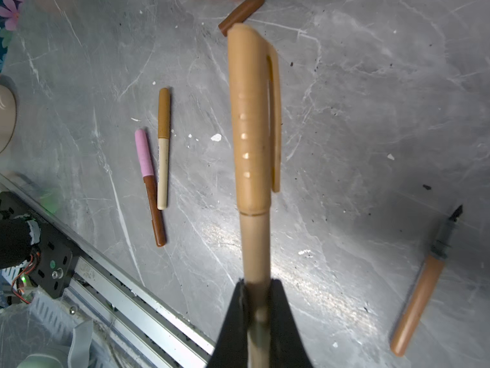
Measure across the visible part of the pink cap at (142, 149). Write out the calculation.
True span ~ 5.7 cm
Opposite edges: (138, 129), (148, 175)
Span in the image = sqrt((148 - 138)**2 + (175 - 129)**2) = 47 px
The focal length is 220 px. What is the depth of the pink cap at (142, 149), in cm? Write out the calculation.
Depth = focal length * true span / span in the image = 220 * 5.7 / 47 = 26.7 cm
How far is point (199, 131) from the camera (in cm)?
25.5
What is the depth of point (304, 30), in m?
0.226
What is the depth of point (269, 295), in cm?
8.4
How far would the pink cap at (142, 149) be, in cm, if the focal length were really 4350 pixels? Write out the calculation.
Depth = focal length * true span / span in the image = 4350 * 5.7 / 47 = 527.6 cm
